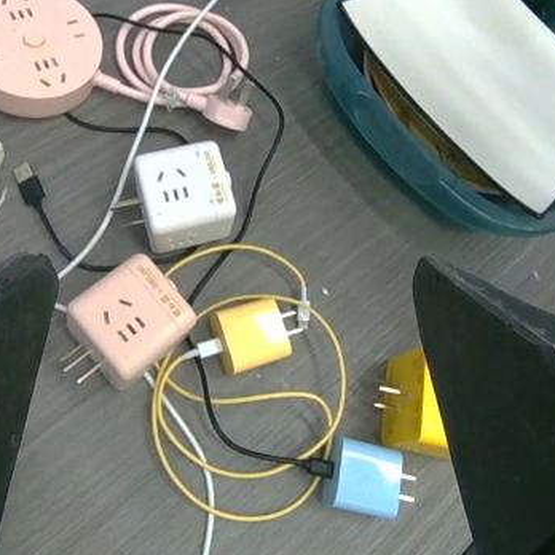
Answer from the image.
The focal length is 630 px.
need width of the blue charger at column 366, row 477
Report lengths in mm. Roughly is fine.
45
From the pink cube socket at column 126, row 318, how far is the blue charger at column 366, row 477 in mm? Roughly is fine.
181
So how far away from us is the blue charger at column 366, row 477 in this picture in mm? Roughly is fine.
390
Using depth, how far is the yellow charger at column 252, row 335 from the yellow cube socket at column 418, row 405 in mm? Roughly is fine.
112
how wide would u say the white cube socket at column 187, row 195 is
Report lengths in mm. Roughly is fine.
60
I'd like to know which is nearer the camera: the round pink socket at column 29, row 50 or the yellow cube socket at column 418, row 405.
yellow cube socket
